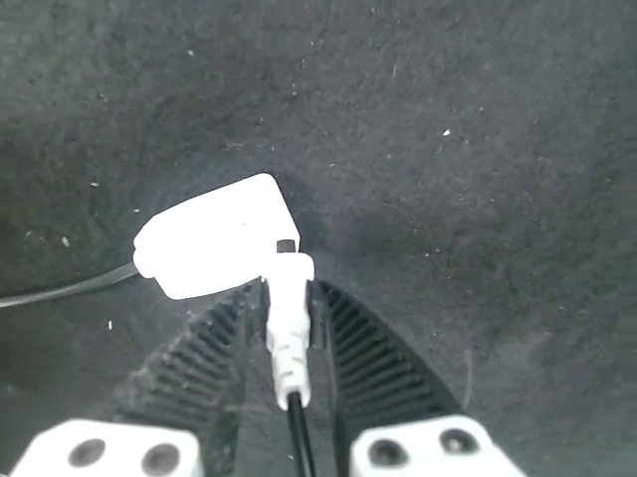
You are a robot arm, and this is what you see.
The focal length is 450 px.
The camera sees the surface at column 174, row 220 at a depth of 0.149 metres.
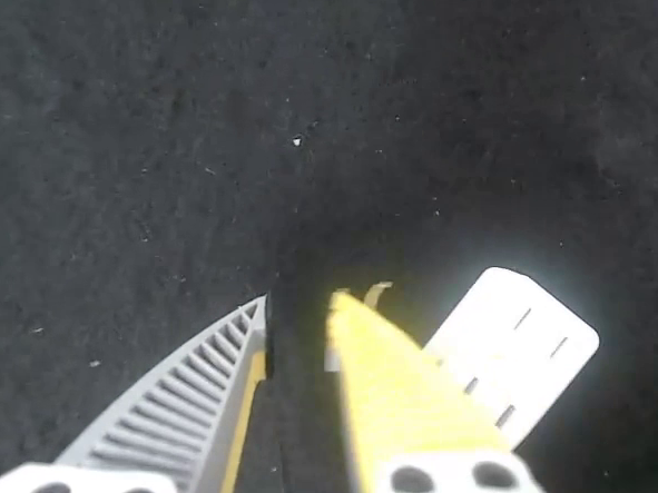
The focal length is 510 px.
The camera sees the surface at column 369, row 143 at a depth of 0.147 metres.
